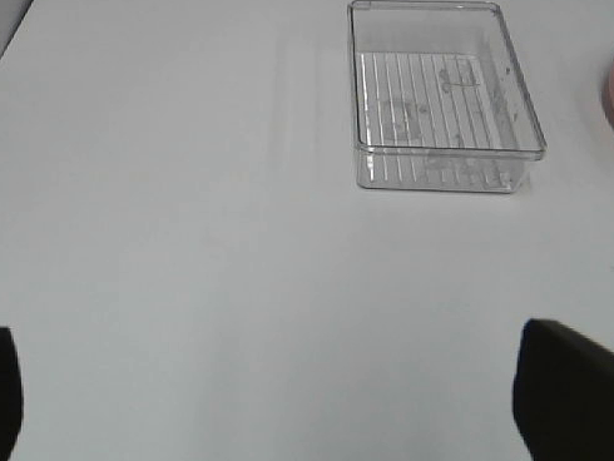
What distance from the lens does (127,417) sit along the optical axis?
356 mm

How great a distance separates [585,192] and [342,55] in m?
0.241

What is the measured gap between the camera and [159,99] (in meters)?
0.528

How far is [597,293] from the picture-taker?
43.2 centimetres

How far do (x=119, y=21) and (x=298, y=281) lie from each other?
13.63 inches

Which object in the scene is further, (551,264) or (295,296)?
(551,264)

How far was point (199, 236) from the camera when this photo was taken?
1.443 feet

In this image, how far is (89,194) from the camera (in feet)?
1.500

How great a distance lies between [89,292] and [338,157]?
0.716 ft

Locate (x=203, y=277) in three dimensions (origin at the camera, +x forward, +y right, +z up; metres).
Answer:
(0.419, -0.070, -0.032)

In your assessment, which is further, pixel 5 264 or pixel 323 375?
pixel 5 264

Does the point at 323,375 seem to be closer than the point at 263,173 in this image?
Yes

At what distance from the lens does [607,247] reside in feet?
1.504

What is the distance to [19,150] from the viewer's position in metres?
0.481

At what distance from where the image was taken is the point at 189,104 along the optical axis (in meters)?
0.527

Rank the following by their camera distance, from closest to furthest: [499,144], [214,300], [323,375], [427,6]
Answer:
[323,375] → [214,300] → [499,144] → [427,6]

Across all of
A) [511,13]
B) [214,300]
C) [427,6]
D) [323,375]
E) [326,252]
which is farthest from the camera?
[511,13]

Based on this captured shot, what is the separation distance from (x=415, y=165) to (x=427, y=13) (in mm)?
178

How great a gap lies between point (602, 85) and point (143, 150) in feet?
1.338

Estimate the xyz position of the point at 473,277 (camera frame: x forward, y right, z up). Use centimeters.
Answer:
(43.4, 11.3, -3.2)

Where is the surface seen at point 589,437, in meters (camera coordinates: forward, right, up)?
(0.102, 0.044, -0.032)

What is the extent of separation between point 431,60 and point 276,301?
30.1 centimetres

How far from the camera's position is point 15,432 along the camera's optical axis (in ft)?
0.384
